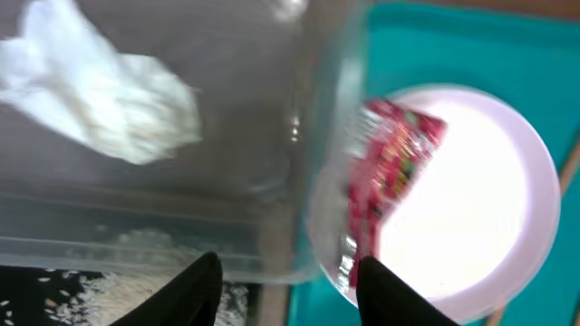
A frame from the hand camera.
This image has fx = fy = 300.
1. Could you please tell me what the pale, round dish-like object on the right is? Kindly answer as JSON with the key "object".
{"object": "plate"}
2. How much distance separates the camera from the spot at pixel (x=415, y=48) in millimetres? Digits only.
224
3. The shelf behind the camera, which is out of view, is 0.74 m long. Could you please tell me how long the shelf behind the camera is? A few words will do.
It is 0.74 m long.
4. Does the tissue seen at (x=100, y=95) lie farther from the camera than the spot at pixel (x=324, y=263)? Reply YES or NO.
NO
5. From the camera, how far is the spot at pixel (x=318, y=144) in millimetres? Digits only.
223
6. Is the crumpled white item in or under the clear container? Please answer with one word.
In
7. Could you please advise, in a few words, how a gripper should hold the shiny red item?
Gently, without squeezing too hard.
